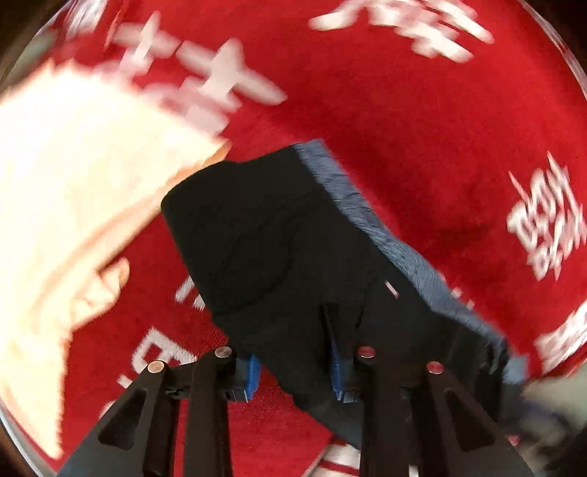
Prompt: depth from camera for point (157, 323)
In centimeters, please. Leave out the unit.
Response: 10

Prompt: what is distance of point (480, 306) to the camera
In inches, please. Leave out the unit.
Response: 10

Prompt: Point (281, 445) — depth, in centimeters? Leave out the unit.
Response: 11

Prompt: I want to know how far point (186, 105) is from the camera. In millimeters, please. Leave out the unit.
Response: 174

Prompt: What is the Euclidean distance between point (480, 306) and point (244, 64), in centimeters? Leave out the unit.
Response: 44

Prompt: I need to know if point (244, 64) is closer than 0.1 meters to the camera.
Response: no

